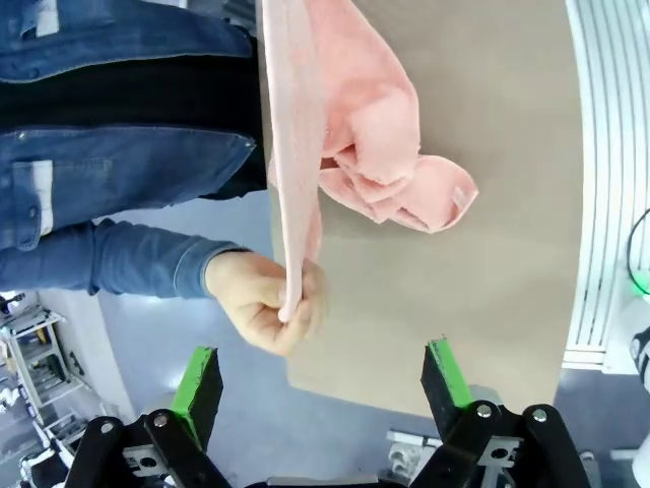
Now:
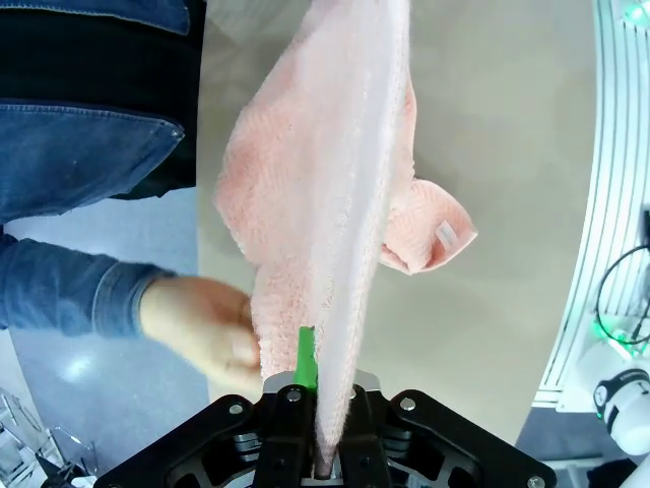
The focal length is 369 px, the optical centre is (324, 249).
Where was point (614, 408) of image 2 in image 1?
[646, 356]
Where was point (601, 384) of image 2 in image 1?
[635, 337]
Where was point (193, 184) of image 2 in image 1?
[265, 187]
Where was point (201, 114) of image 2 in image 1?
[264, 127]
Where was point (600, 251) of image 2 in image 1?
[622, 208]
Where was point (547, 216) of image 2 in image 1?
[546, 173]
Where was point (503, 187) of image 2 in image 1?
[502, 153]
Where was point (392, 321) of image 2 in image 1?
[426, 278]
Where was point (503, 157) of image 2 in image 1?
[498, 128]
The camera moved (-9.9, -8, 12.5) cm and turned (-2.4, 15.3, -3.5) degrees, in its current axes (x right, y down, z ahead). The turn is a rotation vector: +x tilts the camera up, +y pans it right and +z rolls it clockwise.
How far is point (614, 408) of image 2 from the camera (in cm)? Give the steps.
In image 1: (646, 356)
Lens distortion: too large to triangulate
Estimated depth ≈ 45.4 cm
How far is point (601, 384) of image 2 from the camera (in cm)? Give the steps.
In image 1: (635, 337)
Lens distortion: too large to triangulate
Estimated depth ≈ 51.7 cm
